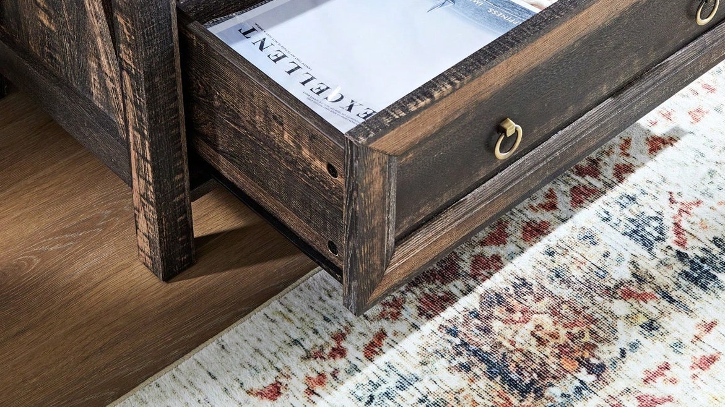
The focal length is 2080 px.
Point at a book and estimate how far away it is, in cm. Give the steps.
Location: (374, 28)
Opposite edges: (251, 60), (524, 4)
Apparent size = √((524 − 251)² + (60 − 4)²) = 279 px
Actual size ≈ 27.0 cm
Distance = focal length × actual size / apparent size = 2080 × 27.0 / 279 = 201.3 cm
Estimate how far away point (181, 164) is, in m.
1.995
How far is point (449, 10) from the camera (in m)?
2.029
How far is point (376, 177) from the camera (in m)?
1.788
